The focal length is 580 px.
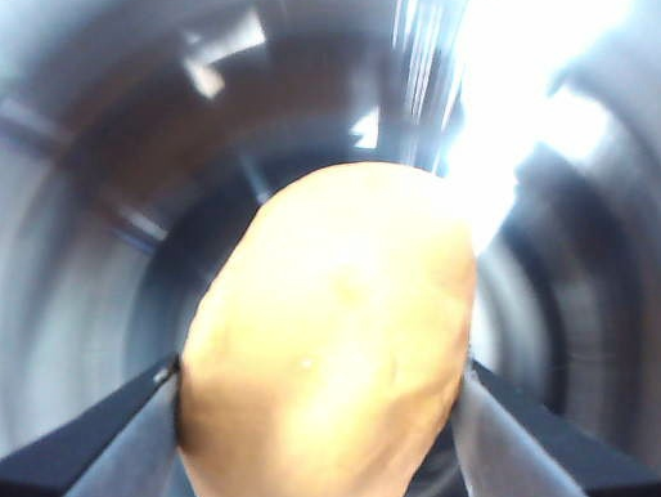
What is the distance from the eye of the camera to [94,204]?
0.19 metres

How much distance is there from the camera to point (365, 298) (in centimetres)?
10.5

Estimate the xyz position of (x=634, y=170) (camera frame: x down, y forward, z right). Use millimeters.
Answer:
(-23, 171, 88)

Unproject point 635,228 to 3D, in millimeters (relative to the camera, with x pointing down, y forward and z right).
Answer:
(-6, 179, 93)

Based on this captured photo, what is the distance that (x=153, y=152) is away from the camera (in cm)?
19.0

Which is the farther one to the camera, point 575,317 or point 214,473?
point 575,317

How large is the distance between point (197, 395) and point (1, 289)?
0.09 metres

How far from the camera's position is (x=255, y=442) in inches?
4.02

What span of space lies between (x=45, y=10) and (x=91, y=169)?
0.05m

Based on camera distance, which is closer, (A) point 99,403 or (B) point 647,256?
(A) point 99,403

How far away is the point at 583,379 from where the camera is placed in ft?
0.66

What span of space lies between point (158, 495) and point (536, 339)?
15.2 centimetres

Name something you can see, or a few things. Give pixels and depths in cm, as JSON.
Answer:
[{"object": "potato", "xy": [328, 362], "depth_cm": 10.1}]

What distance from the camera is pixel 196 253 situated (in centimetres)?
20.6

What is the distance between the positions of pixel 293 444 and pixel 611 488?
48mm

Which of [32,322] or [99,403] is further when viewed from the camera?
[32,322]

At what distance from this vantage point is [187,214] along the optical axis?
0.20 metres

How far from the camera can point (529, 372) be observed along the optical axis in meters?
0.21
